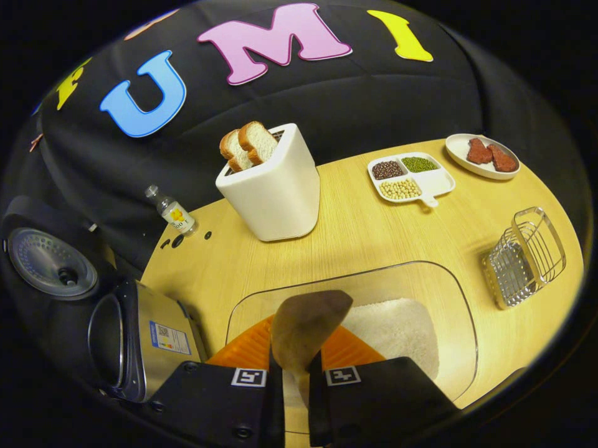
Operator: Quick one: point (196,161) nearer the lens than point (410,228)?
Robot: No.
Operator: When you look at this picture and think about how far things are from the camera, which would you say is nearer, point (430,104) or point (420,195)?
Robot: Checking point (430,104) against point (420,195), the one with less depth is point (420,195).
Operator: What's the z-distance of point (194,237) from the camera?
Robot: From the lens, point (194,237) is about 51.1 cm away.
